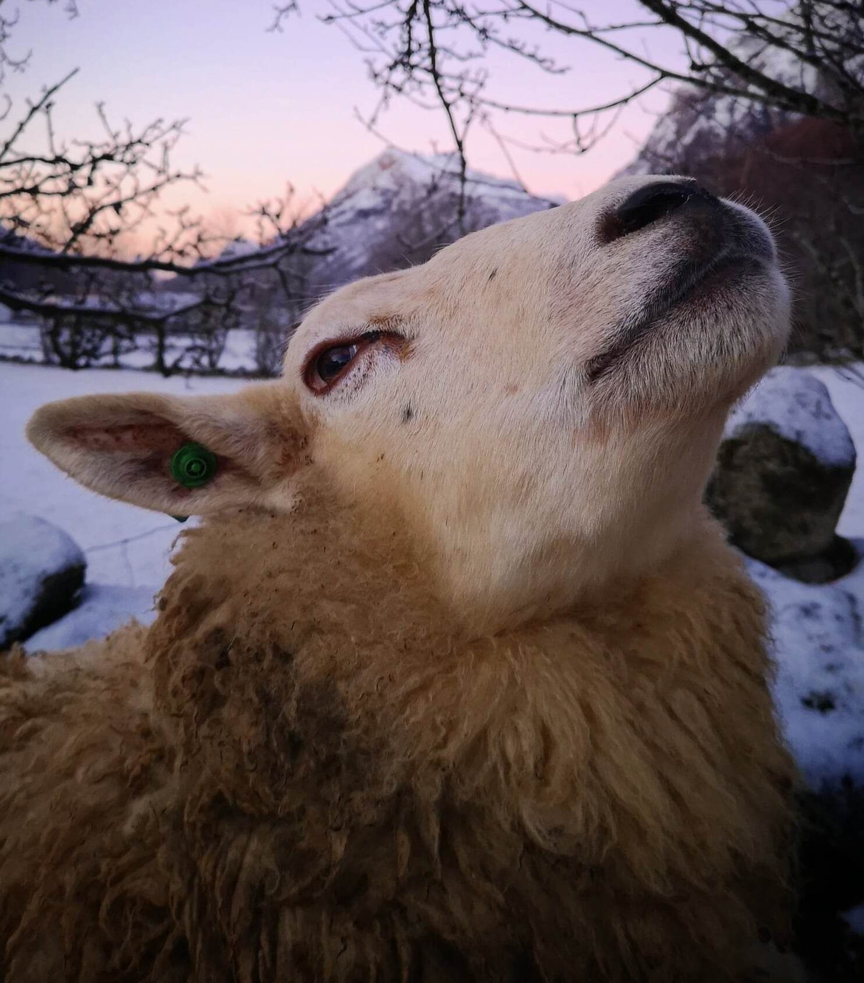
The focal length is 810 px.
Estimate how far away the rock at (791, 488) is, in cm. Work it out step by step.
Edges: (789, 366), (789, 577)
Actual size ≈ 23.3 cm
Size in the image = 577 - 366 = 211 px
Distance = focal length × actual size / size in the image = 810 × 23.3 / 211 = 89.4 cm
